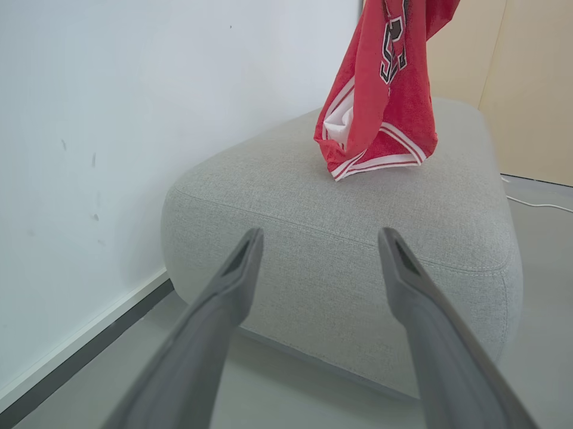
[request] Give me the range from the camera to the clothing at [380, 114].
Options: 37.4 cm | 65.1 cm | 21.4 cm
[reply] 37.4 cm
[request] What's the depth of the surface at [420, 207] in this frame?
Options: 76.9 cm | 17.2 cm | 162.3 cm | 36.4 cm
[reply] 36.4 cm
[request] How far off is the surface at [270, 56] from whoever took this picture?
Options: 130.0 cm | 81.5 cm | 207.5 cm | 51.1 cm
[reply] 81.5 cm
[request] Is the surface at [77, 402] more distant from the camera than 30 cm?
Options: No | Yes
[reply] Yes
[request] Need the farther of the surface at [123, 300] and the surface at [75, 164] from the camera.
Options: the surface at [123, 300] | the surface at [75, 164]
[reply] the surface at [123, 300]
[request] What's the 3D distance the surface at [420, 207] to the clothing at [380, 114]?
Options: 24.1 cm | 13.4 cm
[reply] 13.4 cm
[request] The surface at [572, 180] — depth?
Options: 28.0 cm | 109.3 cm | 44.1 cm | 69.4 cm
[reply] 109.3 cm
[request] What distance is there between the surface at [75, 164] and the surface at [123, 300]?
Options: 17.0 cm | 26.7 cm | 42.0 cm
[reply] 26.7 cm
